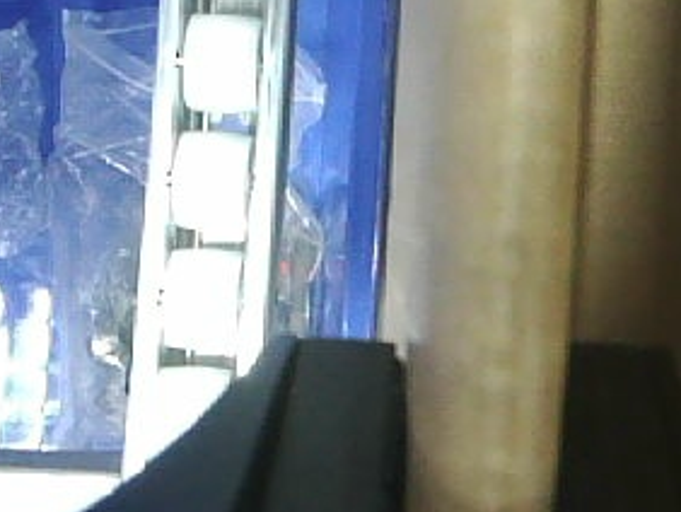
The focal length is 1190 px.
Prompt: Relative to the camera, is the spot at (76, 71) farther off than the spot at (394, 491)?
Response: Yes

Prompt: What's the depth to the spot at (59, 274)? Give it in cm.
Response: 88.5

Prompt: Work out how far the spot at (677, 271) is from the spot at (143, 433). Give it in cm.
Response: 17.3

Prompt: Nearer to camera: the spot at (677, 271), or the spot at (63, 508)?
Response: spot at (677, 271)

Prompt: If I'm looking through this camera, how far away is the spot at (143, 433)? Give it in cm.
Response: 38.0

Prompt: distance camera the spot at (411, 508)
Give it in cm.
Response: 9.4

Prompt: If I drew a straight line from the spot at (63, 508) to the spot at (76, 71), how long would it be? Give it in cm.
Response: 55.1

